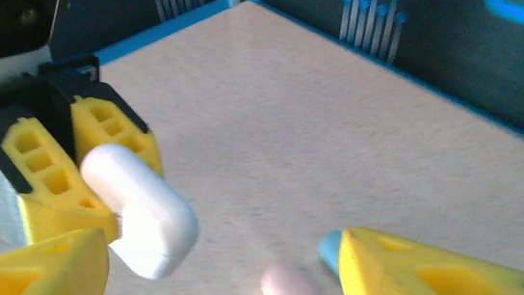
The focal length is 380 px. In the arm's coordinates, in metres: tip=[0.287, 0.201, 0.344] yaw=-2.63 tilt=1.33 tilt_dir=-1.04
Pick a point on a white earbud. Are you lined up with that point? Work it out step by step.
White earbud: pixel (159, 233)
Spot straight below the gripper: below the image
Offset right in the image ≈ -0.027 m
Offset up in the image ≈ 0.029 m
Image right, in the arm's axes = (cos(yaw), sin(yaw)) = (cos(-2.63), sin(-2.63)) = (-0.872, -0.490)
Image up, in the arm's axes = (-sin(yaw), cos(yaw)) = (0.490, -0.872)
Move = offset right × image right + offset up × image up = -0.027 × (-0.872, -0.490) + 0.029 × (0.490, -0.872) = (0.038, -0.012) m
Target = tip + move = (0.287, 0.201) + (0.038, -0.012) = (0.325, 0.189) m
Distance to move = √(0.038² + (-0.012)²) = 0.040 m
Lined up (within 0.02 m)? 0.040 ≥ 0.02, so no
